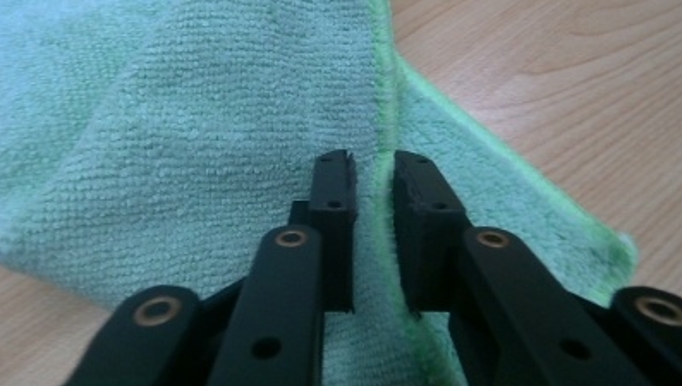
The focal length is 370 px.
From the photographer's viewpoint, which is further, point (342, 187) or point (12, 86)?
point (12, 86)

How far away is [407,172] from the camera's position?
0.305 feet

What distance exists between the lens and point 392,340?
87 mm

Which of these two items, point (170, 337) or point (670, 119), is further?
point (670, 119)

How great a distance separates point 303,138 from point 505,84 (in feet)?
0.254

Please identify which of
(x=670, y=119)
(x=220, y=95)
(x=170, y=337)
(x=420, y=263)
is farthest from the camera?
(x=670, y=119)

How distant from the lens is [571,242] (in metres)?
0.099

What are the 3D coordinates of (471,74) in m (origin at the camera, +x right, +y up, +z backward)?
(0.047, 0.042, -0.132)

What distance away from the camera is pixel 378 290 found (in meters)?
0.091

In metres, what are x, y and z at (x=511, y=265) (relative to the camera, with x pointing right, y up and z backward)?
(0.030, -0.013, -0.065)

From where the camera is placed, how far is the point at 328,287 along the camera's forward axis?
0.079 meters

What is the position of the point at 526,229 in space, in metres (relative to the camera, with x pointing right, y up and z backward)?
(0.051, -0.010, -0.101)

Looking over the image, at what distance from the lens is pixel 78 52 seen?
11.2 cm

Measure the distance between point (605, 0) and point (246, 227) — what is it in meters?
0.164

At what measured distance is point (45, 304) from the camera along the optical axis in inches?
4.07

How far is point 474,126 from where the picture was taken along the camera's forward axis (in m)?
0.112

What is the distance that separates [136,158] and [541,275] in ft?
0.304

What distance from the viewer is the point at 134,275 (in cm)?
9.3

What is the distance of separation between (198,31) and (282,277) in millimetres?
73

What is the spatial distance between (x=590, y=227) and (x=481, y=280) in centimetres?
5.7

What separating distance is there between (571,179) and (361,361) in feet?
0.289

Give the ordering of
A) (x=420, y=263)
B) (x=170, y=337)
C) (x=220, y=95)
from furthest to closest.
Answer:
(x=220, y=95), (x=420, y=263), (x=170, y=337)

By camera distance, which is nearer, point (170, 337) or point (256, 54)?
point (170, 337)
